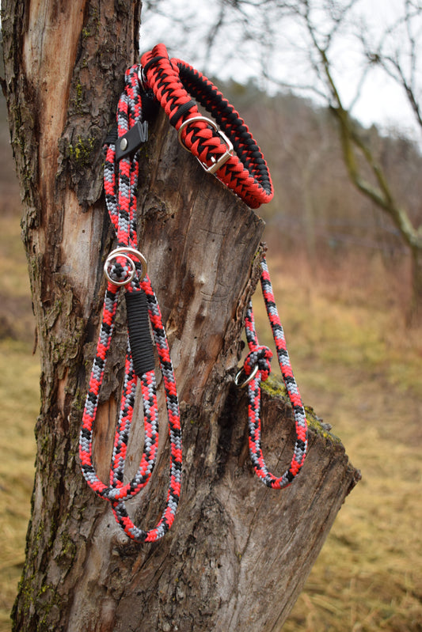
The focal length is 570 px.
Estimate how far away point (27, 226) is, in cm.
52.9
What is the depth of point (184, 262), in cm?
50.7
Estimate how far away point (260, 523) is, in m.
0.581
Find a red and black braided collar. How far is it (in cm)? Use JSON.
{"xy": [206, 130], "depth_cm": 45.1}
